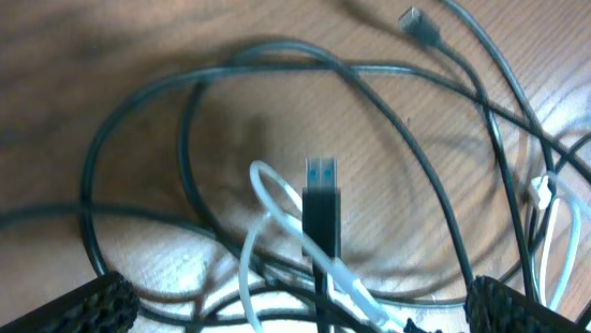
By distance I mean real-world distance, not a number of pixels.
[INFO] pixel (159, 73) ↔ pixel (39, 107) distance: 4.6 centimetres
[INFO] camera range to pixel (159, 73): 15.1 centimetres
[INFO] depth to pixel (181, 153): 15.3 centimetres
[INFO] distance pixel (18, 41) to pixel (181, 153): 7.2 centimetres
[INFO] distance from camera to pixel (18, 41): 13.3 centimetres
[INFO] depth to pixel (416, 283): 19.7 centimetres
